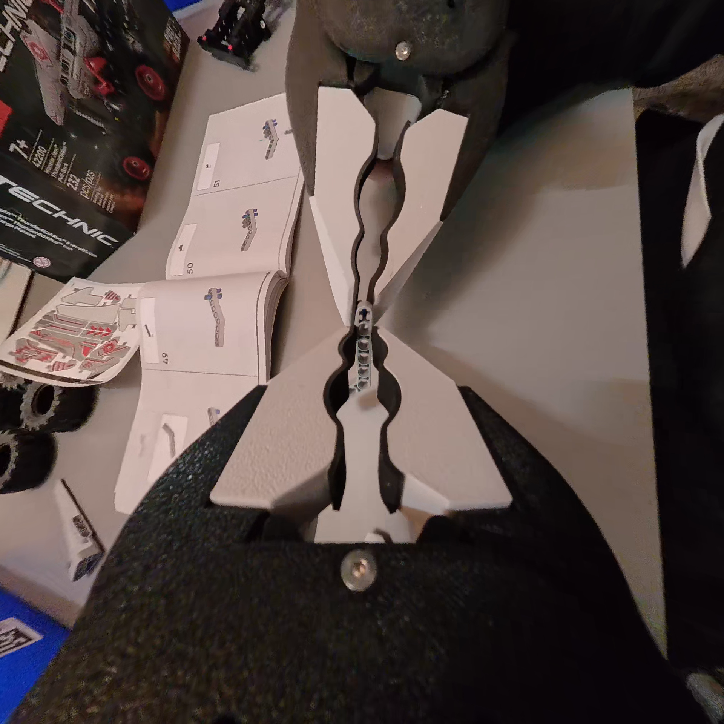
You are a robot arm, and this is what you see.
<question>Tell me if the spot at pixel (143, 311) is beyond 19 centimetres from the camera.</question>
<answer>Yep.</answer>
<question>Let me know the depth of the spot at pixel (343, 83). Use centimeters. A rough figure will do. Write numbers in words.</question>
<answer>Twelve centimetres.</answer>
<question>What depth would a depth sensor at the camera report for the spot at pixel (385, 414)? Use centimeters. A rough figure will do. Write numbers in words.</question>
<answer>Nineteen centimetres.</answer>
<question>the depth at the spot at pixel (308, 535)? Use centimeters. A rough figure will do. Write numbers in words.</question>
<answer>Eighteen centimetres.</answer>
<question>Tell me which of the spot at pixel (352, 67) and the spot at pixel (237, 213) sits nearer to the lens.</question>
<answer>The spot at pixel (352, 67).</answer>
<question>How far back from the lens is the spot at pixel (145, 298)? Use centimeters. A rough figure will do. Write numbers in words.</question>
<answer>Twenty-five centimetres.</answer>
